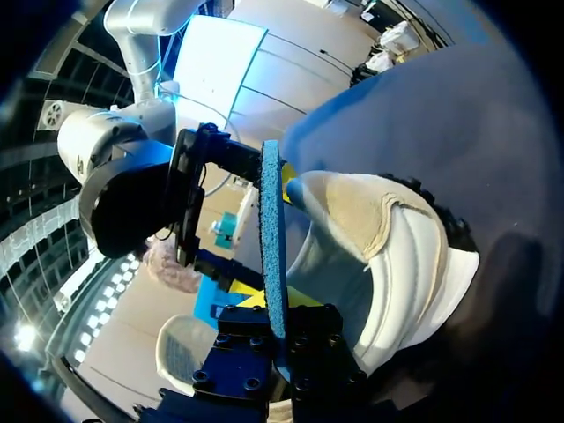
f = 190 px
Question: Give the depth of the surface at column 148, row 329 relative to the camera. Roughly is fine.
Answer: 1.4 meters from the camera.

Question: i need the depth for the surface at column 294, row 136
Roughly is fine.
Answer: Approximately 0.6 meters.

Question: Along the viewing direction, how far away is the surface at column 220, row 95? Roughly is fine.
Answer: I'd say 1.3 meters.

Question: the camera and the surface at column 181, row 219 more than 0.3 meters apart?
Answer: No

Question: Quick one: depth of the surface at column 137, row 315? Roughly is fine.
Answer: The depth is 1.4 meters.

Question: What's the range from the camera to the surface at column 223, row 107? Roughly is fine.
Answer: Roughly 1.4 meters.

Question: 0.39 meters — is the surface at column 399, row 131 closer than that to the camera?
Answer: Yes

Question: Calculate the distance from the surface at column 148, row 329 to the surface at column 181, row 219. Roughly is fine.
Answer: Around 2.3 meters, point to point.

